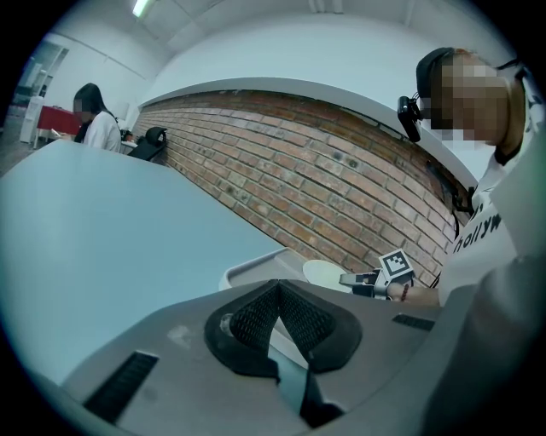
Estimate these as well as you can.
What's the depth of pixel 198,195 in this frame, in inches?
22.3 in.

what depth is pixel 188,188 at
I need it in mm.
585 mm.

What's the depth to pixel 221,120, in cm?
About 68.7 cm.

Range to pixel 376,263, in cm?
It's roughly 42.7 cm from the lens.

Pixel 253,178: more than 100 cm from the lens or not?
no

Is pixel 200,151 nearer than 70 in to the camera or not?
yes

